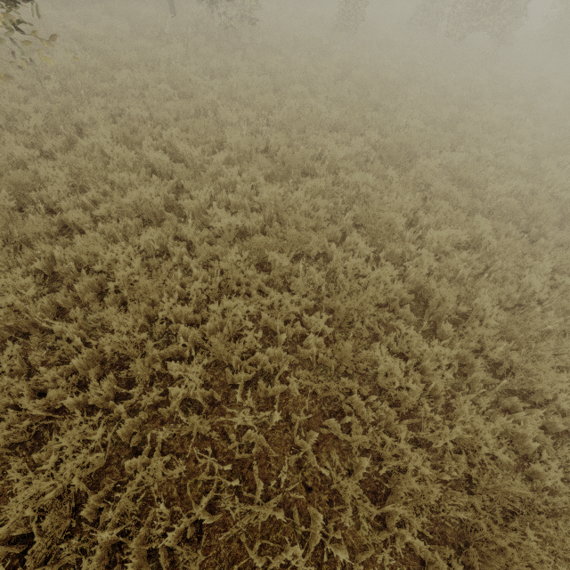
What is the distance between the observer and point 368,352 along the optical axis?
3979 mm

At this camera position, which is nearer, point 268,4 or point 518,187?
point 518,187

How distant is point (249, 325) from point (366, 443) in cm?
198

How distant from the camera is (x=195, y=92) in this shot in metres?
8.63

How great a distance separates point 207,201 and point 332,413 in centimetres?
441

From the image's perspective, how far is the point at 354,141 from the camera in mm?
7273

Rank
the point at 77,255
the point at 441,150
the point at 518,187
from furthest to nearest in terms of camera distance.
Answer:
the point at 441,150 → the point at 518,187 → the point at 77,255

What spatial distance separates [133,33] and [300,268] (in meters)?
12.8

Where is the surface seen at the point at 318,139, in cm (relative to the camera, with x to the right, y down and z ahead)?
(87, -379, 743)

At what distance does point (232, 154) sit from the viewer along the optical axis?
259 inches

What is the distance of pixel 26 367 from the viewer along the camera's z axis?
362 centimetres

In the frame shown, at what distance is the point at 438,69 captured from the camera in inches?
470

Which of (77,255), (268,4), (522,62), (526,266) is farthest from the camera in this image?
(268,4)

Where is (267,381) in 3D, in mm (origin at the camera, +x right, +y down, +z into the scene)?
(-235, 1310, 3863)

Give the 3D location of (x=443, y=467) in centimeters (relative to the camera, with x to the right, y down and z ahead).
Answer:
(191, 220, 345)

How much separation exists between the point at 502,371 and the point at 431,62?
1645 cm

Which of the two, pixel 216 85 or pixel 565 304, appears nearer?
pixel 565 304

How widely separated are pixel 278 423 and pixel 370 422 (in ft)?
3.91

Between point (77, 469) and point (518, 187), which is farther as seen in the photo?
point (518, 187)

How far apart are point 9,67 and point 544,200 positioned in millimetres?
14190

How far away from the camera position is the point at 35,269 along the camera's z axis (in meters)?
4.33

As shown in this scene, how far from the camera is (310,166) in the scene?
704 centimetres

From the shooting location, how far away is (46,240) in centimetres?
452
